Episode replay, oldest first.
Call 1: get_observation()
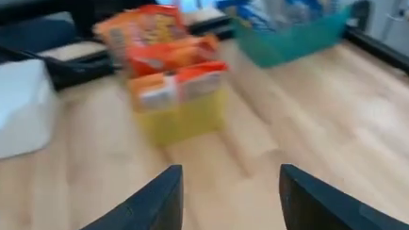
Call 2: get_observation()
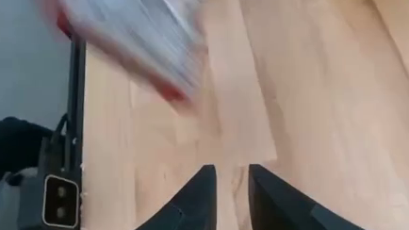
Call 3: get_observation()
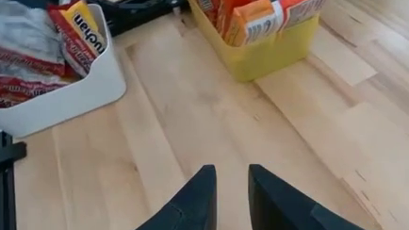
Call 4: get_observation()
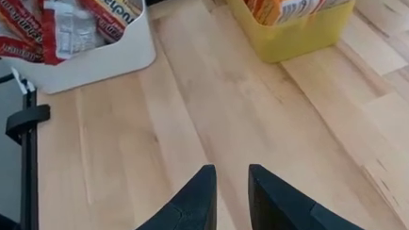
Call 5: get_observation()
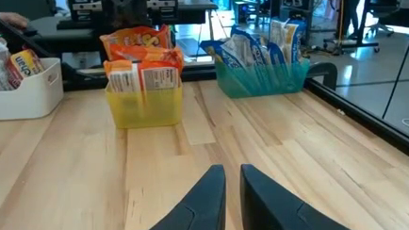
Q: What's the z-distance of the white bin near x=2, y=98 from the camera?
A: 53.5 centimeters
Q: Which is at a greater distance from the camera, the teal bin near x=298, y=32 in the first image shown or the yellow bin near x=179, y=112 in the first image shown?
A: the teal bin
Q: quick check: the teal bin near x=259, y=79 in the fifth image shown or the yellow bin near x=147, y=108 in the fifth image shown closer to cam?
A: the yellow bin
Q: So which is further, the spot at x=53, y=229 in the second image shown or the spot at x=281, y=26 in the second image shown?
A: the spot at x=281, y=26 in the second image shown
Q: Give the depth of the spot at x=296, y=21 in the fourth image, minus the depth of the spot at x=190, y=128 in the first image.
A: -7.9 centimeters
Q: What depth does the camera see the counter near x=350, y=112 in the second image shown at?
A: 28.0 centimeters
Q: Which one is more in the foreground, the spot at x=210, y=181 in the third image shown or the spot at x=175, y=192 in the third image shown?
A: the spot at x=210, y=181 in the third image shown
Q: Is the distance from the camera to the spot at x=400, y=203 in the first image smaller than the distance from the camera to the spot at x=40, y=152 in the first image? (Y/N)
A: Y
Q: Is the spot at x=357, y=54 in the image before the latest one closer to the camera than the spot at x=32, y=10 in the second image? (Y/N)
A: Y
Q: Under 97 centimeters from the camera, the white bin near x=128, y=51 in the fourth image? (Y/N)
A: Y
